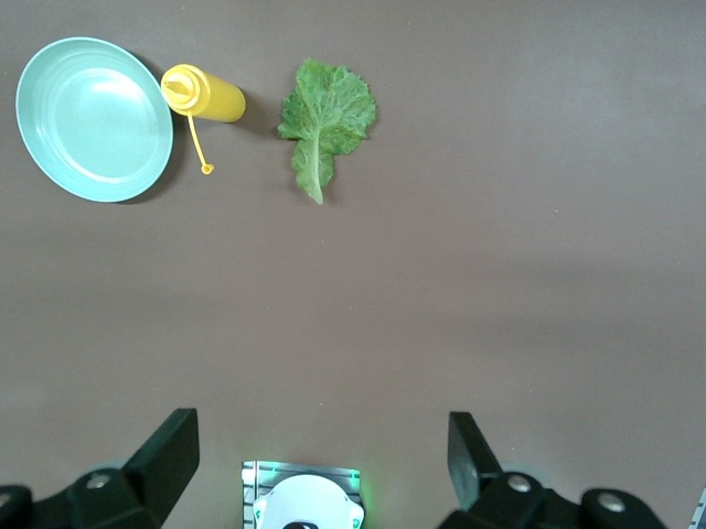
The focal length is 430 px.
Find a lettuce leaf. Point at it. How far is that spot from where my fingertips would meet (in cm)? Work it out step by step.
Where the fingertips would meet: pixel (327, 421), depth: about 16.4 cm
Lettuce leaf: pixel (329, 110), depth: about 53.4 cm
Forward = object depth - fingertip depth = 53.4 - 16.4 = 37.0 cm
Right of the fingertips: about -2.2 cm
Down from the fingertips: about -25.5 cm
Straight-line distance = sqrt(forward^2 + right^2 + down^2) = sqrt(37.0^2 + (-2.2)^2 + (-25.5)^2) = 45.0 cm
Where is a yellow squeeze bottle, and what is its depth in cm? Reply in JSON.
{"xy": [194, 93], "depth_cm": 40.9}
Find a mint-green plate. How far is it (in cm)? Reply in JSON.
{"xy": [94, 118], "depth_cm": 55.6}
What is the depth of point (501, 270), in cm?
60.7
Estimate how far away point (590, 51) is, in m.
0.524
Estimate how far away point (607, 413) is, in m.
0.669
